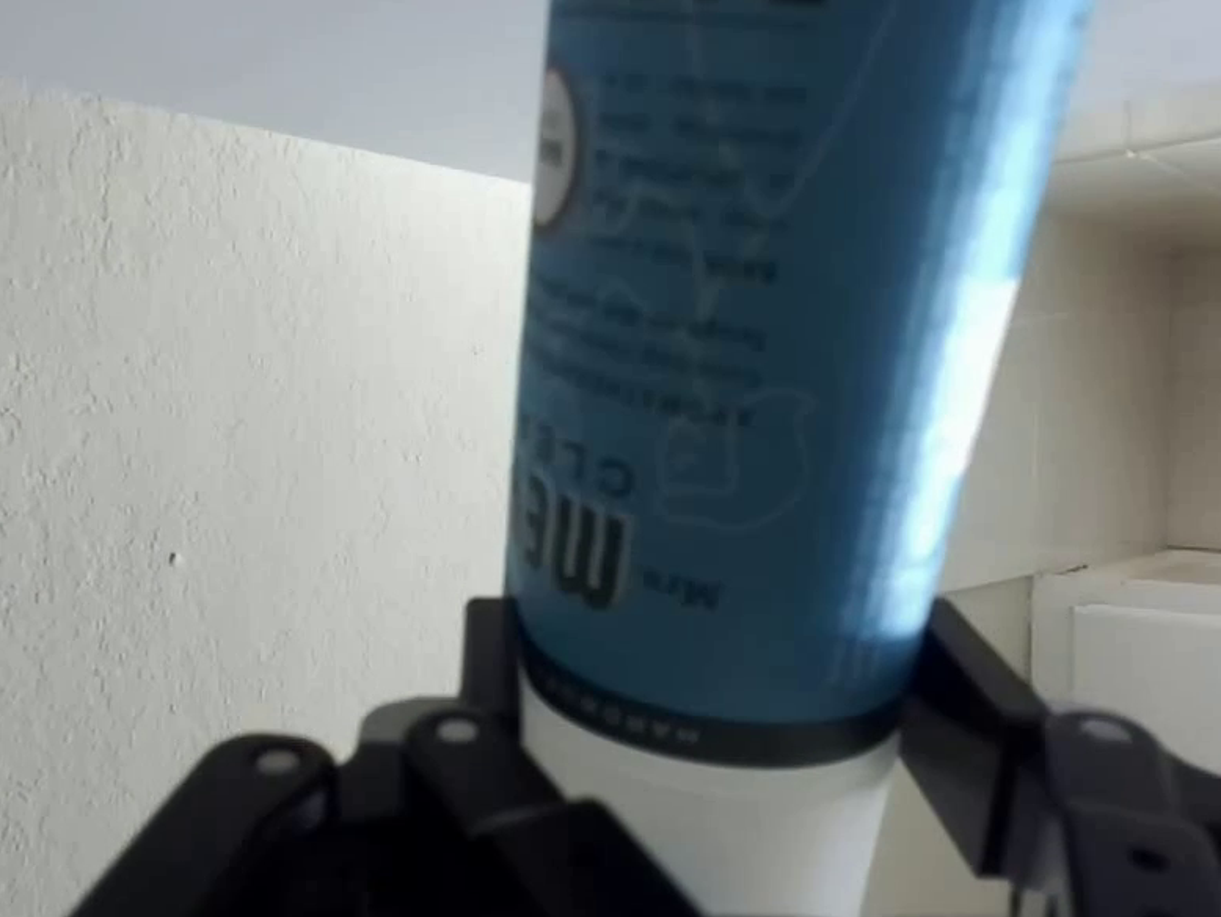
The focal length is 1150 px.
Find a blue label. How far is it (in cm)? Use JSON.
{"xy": [805, 84], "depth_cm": 10.4}
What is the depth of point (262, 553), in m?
0.545
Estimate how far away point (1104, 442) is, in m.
1.234
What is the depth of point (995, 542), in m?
1.083
